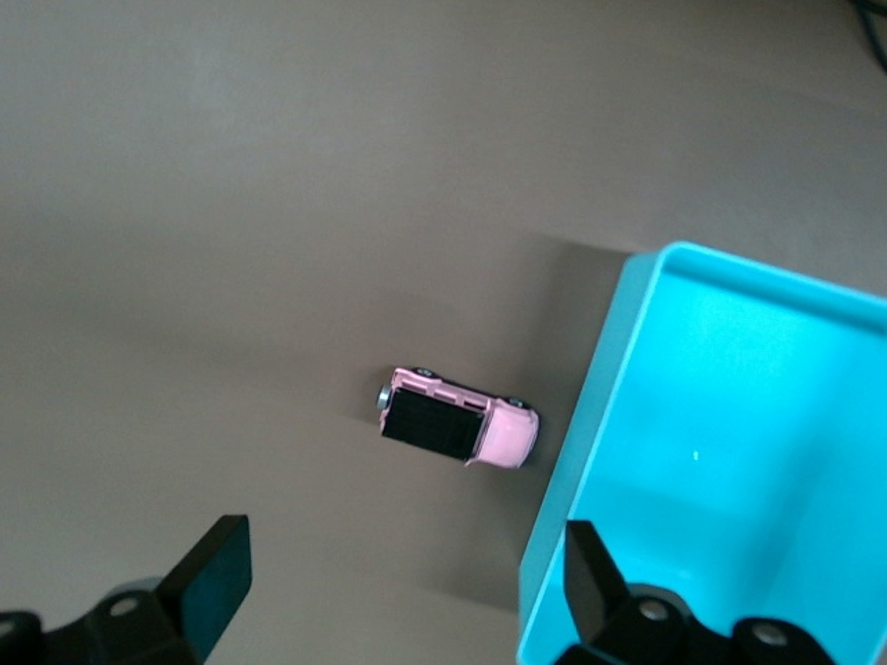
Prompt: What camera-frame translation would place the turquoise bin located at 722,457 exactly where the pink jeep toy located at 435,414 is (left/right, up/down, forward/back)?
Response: Left: 0.243 metres, up: 0.043 metres, back: 0.041 metres

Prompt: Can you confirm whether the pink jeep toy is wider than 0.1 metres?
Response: No

